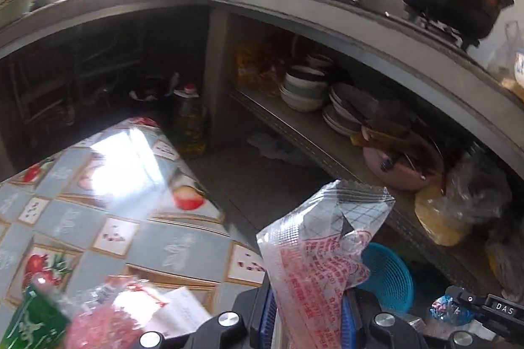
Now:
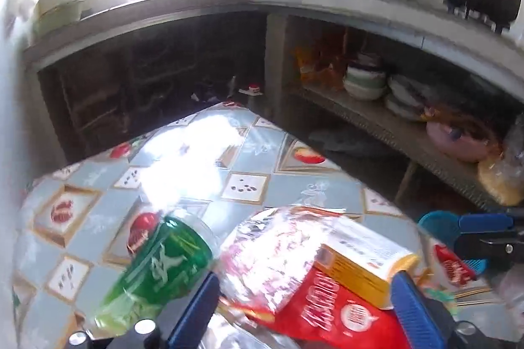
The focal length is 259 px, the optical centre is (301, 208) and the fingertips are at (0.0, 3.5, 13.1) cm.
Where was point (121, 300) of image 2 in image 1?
out of view
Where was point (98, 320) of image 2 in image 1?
out of view
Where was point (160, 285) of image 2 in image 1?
[29, 345]
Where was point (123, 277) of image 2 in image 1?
[7, 331]
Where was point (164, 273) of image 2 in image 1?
[30, 336]
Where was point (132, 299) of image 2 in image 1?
out of view
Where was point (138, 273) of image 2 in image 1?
[13, 332]
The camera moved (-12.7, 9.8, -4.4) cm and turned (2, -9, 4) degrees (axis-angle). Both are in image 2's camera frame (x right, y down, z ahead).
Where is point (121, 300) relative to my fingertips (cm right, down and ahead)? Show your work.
In image 1: out of view, so can't triangulate
Estimated depth ≈ 17.3 cm
Right of the camera ≈ -15.5 cm
Down from the camera ≈ 7.9 cm
Offset = (right, down, depth) − fingertips = (-15.5, 7.9, 17.3) − (0.0, 3.5, 13.1) = (-15.5, 4.4, 4.2) cm
Would closing now pinch that exact spot? no
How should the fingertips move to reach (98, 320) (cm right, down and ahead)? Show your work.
In image 1: out of view, so can't triangulate
Estimated depth ≈ 15.4 cm
Right of the camera ≈ -17.3 cm
Down from the camera ≈ 9.6 cm
Offset = (right, down, depth) − fingertips = (-17.3, 9.6, 15.4) − (0.0, 3.5, 13.1) = (-17.3, 6.1, 2.3) cm
Would closing now pinch that exact spot? no
